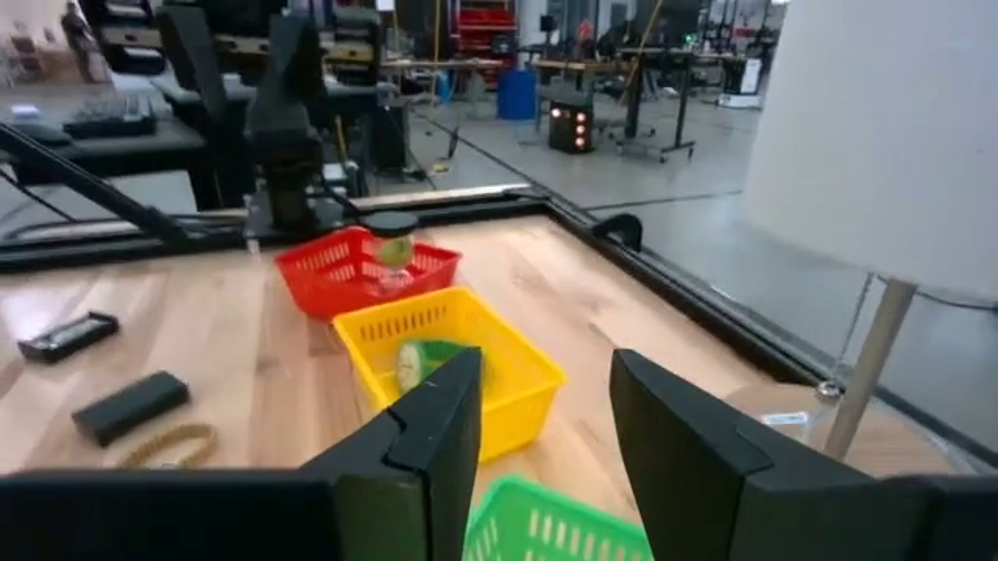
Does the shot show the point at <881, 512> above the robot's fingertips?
No.
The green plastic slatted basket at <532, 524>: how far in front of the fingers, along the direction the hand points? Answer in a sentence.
Moving straight along its axis, the tool tip reaches the level of the green plastic slatted basket at <532, 524> after 9.2 cm.
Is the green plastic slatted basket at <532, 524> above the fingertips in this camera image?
No.
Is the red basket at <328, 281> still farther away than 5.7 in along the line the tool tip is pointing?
Yes
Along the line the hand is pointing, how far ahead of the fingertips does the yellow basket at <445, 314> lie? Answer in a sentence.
The approach-axis offset between the TCP and the yellow basket at <445, 314> is 29.6 cm.
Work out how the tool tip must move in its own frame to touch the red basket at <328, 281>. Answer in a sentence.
The hand-frame displacement from the fingertips to the red basket at <328, 281> is 16.5 cm to the left, 10.0 cm down and 32.8 cm forward.
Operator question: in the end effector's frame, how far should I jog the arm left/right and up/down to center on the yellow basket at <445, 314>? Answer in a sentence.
Aligning the claw with the yellow basket at <445, 314> in the tool frame takes 5.8 cm to the left and 11.7 cm down.
